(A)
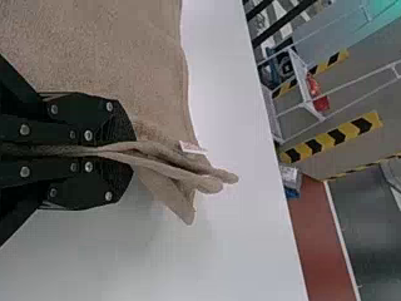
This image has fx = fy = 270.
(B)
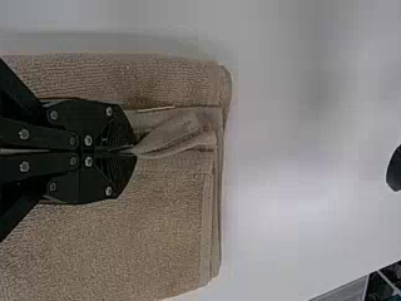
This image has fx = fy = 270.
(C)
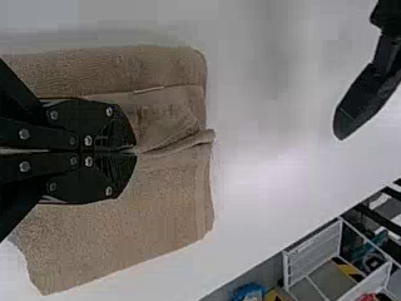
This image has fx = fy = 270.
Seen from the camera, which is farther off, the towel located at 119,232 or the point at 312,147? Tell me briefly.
I'd go with the point at 312,147.
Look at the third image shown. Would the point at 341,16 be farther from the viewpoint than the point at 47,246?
Yes
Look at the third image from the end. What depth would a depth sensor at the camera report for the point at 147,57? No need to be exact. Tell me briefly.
I'd estimate 284 mm.
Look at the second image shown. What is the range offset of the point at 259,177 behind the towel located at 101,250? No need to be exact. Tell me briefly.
by 49 mm
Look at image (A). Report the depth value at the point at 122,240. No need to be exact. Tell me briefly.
Approximately 211 mm.
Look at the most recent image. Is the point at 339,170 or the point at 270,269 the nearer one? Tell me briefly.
The point at 339,170 is nearer the lens.
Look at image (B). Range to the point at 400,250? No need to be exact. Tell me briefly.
Roughly 416 mm.
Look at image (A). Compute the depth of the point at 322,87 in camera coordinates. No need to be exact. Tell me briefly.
2104 mm.
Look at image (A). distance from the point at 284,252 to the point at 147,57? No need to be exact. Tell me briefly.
They're about 287 mm apart.
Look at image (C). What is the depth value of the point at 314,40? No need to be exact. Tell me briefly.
340 mm or so.
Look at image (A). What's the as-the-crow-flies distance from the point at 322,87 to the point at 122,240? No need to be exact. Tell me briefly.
2239 mm
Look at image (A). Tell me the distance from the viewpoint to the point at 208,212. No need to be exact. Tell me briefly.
282 mm from the camera.
